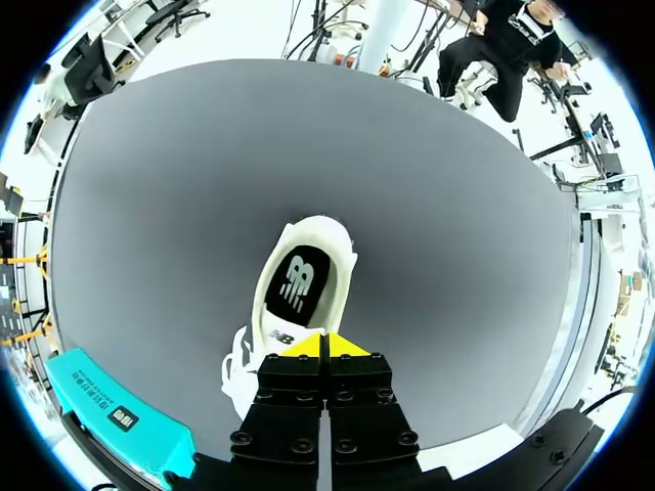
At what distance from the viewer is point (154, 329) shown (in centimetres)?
24.5

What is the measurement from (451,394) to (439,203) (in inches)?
13.13

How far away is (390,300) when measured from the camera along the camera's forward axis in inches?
10.57

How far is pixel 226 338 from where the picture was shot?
25.4cm

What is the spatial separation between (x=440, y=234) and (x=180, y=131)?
43.0cm

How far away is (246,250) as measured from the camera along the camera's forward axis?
257 mm

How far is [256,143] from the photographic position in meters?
0.258

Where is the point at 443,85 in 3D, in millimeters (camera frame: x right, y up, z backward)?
(735, 1031, -894)

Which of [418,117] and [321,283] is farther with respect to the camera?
[418,117]

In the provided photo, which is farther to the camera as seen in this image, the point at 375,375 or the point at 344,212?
the point at 344,212

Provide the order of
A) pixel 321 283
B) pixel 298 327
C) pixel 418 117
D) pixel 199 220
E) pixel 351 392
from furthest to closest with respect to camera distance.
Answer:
pixel 418 117 > pixel 199 220 > pixel 321 283 > pixel 298 327 > pixel 351 392

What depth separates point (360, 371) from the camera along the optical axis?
0.242 ft

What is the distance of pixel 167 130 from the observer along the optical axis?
0.247 metres

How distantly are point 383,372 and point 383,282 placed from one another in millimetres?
202

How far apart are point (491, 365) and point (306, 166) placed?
1.583 feet

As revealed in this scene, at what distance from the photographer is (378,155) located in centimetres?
26.9

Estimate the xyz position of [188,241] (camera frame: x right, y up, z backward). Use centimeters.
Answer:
(-18.5, 1.2, -25.1)

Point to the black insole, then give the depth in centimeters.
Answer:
[295, 287], 22.2 centimeters
